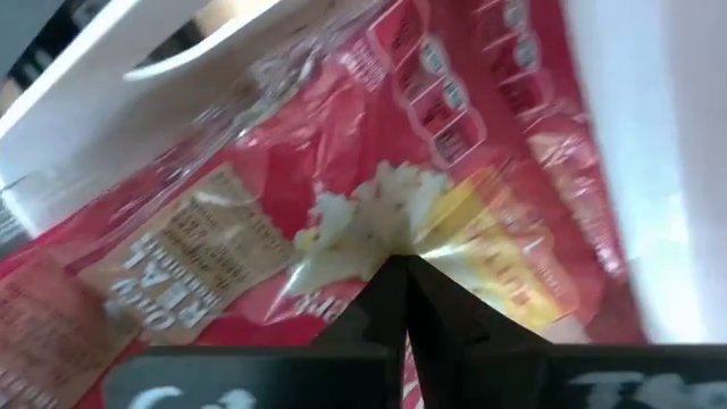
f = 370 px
<question>Do you see a red popcorn bag anywhere?</question>
<answer>yes</answer>
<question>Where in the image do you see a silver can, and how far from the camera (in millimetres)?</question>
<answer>can't see any silver can</answer>
